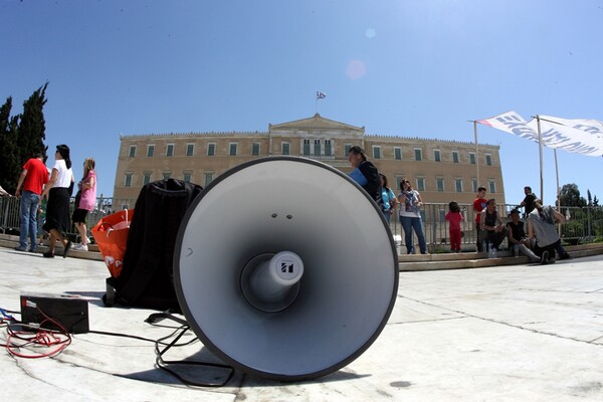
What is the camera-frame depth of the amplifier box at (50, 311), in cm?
177.1
